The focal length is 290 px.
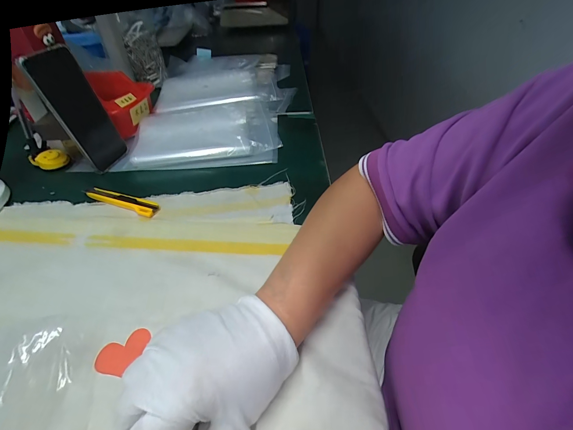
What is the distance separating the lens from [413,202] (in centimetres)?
26.2

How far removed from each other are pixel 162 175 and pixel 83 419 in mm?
343

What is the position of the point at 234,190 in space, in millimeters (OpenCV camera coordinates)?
(-74, -35, 415)

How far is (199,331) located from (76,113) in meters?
0.449

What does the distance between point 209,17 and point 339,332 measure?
2.346m

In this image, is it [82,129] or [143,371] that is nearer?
[143,371]

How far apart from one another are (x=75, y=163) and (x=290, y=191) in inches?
14.65

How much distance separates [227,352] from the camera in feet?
0.612

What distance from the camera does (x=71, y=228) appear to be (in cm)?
36.2

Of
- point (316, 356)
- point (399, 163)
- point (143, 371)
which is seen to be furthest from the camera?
point (399, 163)

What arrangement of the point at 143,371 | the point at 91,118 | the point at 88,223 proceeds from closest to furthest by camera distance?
1. the point at 143,371
2. the point at 88,223
3. the point at 91,118

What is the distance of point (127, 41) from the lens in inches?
27.63

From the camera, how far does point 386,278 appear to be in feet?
1.696

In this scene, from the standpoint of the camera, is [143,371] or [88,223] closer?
[143,371]

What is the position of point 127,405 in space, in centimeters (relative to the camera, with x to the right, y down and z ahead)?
(-9.4, 11.2, 16.9)

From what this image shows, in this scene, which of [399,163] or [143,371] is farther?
[399,163]

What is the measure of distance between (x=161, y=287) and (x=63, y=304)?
8.9cm

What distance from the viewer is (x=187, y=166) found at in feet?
1.533

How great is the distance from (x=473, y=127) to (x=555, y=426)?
190mm

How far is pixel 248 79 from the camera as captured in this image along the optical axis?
680mm

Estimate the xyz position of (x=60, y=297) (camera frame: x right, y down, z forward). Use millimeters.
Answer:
(-224, 82, 286)

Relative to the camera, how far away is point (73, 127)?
1.546 feet

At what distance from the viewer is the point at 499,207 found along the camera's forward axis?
0.186m
